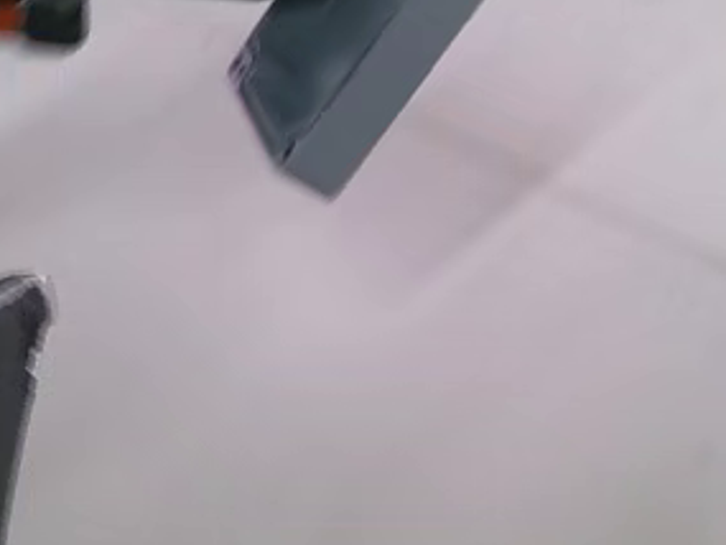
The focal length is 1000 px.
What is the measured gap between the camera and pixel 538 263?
34.1 centimetres

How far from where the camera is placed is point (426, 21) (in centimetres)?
25.7

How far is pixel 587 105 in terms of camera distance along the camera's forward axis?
40.0cm

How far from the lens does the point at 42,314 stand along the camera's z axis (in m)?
0.10

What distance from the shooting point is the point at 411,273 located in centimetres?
35.1

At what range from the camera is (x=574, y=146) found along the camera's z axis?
1.258ft

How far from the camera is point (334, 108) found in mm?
258
